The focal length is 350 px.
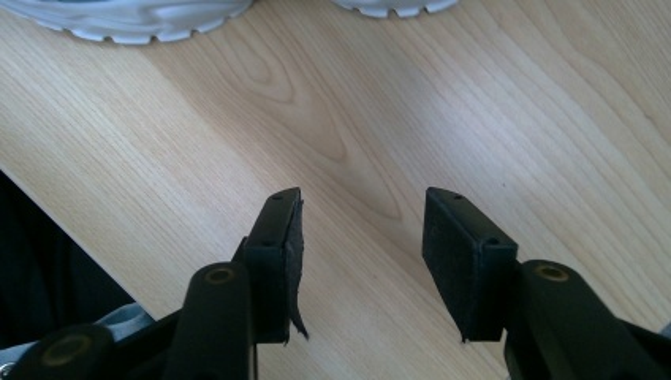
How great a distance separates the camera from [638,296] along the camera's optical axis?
180mm

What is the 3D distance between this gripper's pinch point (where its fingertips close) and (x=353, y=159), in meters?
0.057

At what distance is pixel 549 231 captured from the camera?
0.175 meters

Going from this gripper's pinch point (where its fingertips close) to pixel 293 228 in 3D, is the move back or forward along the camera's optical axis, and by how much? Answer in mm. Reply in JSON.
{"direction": "back", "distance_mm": 28}

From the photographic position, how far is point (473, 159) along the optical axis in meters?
0.170

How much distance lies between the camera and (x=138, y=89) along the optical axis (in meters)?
0.157

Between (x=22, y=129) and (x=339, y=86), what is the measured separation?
0.145 m

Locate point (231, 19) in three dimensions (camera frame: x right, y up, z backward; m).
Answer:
(-0.047, 0.078, -0.157)

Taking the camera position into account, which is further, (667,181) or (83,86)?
(667,181)

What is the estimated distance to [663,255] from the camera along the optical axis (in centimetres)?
18.0

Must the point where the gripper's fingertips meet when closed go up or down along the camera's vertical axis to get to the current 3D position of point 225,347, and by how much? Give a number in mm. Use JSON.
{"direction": "down", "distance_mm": 17}

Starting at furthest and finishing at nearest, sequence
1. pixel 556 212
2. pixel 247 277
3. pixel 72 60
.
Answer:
pixel 556 212
pixel 72 60
pixel 247 277

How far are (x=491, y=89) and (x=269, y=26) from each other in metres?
0.111

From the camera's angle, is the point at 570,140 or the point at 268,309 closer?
the point at 268,309

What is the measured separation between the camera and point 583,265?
0.177 m

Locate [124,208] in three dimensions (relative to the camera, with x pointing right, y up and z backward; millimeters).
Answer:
(-98, -9, -160)

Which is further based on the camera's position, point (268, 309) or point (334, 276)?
point (334, 276)

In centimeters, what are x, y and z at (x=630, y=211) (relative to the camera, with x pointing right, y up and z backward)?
(15.3, -1.1, -17.7)

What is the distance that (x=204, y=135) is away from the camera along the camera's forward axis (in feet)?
0.526

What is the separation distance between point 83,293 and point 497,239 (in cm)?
26.0

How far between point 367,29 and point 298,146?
0.211 ft

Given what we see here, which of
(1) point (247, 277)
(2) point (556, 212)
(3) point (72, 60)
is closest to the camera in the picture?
(1) point (247, 277)

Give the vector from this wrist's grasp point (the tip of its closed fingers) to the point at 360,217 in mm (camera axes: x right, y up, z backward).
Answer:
(3, -7, -55)

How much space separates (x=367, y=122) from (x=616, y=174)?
5.18 inches

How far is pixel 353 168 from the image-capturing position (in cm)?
16.6

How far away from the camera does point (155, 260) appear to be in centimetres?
16.2

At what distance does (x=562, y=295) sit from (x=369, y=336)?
0.411 feet
